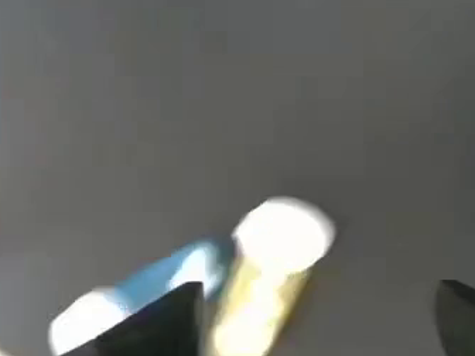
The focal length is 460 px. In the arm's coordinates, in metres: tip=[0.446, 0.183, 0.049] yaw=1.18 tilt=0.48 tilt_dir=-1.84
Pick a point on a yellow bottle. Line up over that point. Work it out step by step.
Yellow bottle: pixel (265, 281)
Where the gripper would land: (380, 218)
Error right in the picture ≈ -0.032 m
Error up in the picture ≈ -0.022 m
Picture right, in the arm's axes = (cos(yaw), sin(yaw)) = (cos(1.18), sin(1.18)) = (0.381, 0.925)
Picture up, in the arm's axes = (-sin(yaw), cos(yaw)) = (-0.925, 0.381)
Move = error right · picture right + error up · picture up = -0.032 · (0.381, 0.925) + (-0.022) · (-0.925, 0.381) = (0.008, -0.038) m
New position = tip + move = (0.446, 0.183) + (0.008, -0.038) = (0.454, 0.145) m
Distance to move = √(0.008² + (-0.038)²) = 0.039 m
Already lined up (within 0.02 m)? 0.039 ≥ 0.02, so no
